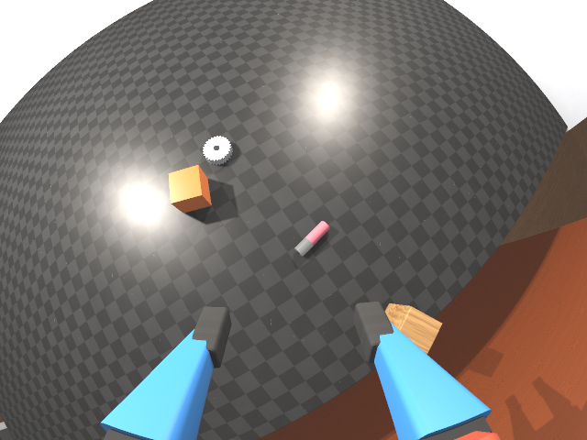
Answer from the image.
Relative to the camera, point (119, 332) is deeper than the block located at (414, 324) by 5 centimetres.
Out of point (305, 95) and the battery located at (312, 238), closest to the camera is the battery located at (312, 238).
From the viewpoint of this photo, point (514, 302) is 57 centimetres away.
